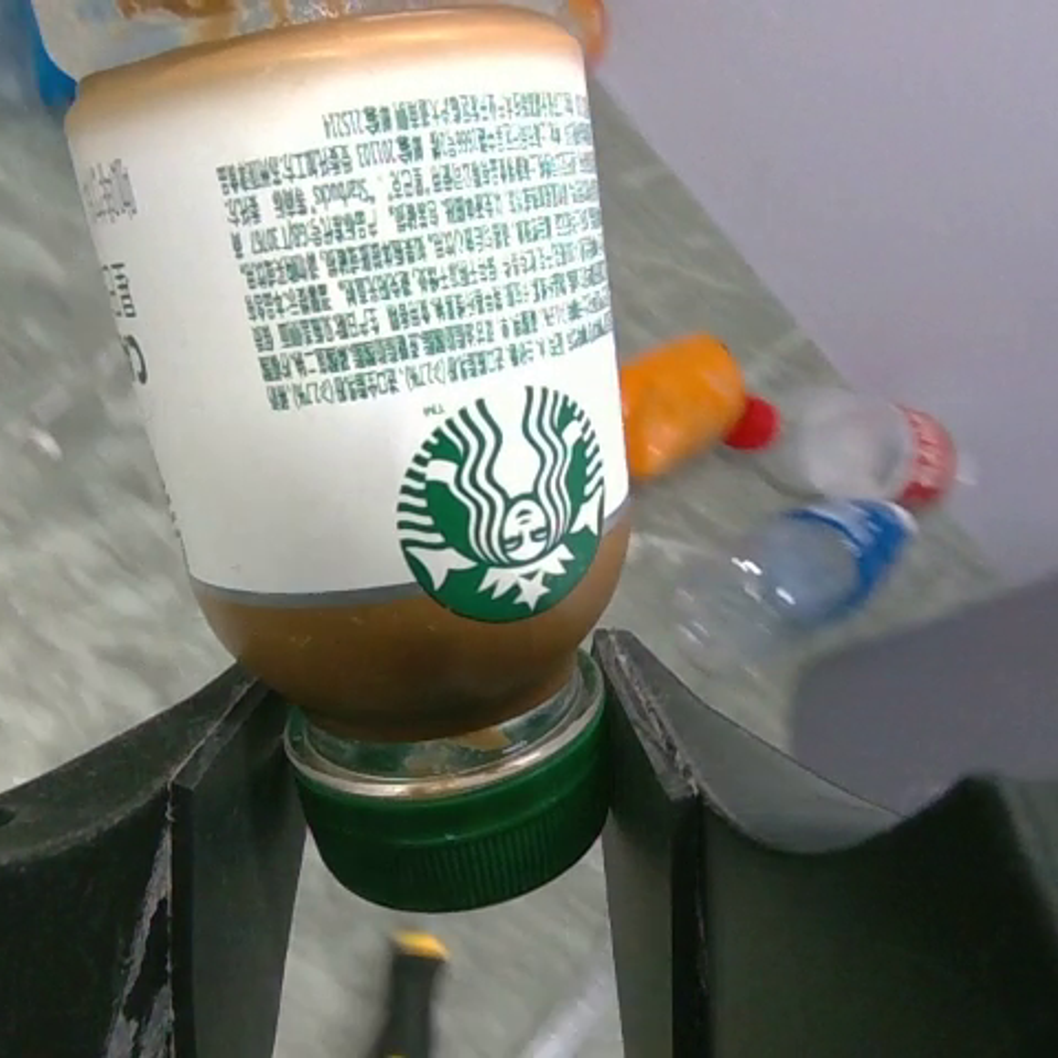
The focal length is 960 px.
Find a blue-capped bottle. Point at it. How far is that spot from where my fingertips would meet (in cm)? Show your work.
Where the fingertips would meet: at (460, 645), depth ≈ 14.9 cm
Blue-capped bottle: at (801, 574), depth ≈ 52.2 cm
Ahead = object depth - fingertip depth = 52.2 - 14.9 = 37.3 cm
Right of the fingertips ≈ 17.1 cm
Down from the fingertips ≈ 0.8 cm
Total distance = sqrt(ahead^2 + right^2 + down^2) = sqrt(37.3^2 + 17.1^2 + 0.8^2) = 41.0 cm
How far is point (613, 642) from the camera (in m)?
0.132
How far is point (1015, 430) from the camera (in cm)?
66.2
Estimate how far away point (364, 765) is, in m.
0.106
